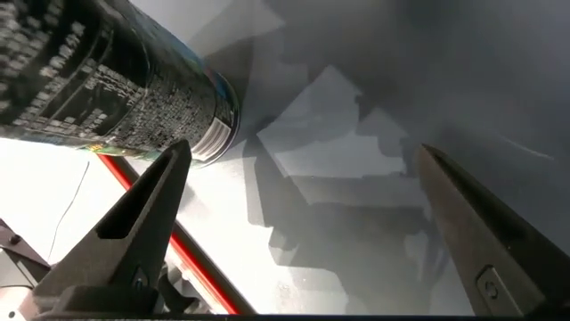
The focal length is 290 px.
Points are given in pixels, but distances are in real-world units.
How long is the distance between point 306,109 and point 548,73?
0.521ft

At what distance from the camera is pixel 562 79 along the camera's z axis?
0.613 feet

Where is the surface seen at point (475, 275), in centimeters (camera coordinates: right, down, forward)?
(5.6, 3.4, 8.5)

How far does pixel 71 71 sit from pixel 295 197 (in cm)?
14.1

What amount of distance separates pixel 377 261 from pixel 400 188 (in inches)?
1.90

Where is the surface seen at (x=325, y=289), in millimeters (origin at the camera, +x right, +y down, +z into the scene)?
(26, 81, 181)

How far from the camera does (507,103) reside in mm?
188

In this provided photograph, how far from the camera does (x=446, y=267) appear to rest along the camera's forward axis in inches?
6.97

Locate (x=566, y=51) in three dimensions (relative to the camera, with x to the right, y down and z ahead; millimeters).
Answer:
(185, -71, 189)

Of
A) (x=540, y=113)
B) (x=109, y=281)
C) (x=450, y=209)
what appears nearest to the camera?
(x=109, y=281)

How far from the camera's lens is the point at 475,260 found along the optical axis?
8.5cm

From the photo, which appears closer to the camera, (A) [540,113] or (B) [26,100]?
(B) [26,100]

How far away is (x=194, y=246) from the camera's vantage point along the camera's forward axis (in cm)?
19.2

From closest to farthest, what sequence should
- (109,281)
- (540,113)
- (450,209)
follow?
(109,281), (450,209), (540,113)

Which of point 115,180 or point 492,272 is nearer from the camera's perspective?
point 492,272

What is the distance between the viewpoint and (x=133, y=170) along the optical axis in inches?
7.79

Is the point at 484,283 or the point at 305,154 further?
the point at 305,154

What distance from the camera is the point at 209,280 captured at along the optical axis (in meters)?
0.188

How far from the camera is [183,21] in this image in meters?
0.215

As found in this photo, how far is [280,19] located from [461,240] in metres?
0.183

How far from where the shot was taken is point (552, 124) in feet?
0.603

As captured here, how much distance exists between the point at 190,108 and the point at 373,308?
15.6 cm

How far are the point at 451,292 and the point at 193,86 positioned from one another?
18.7cm
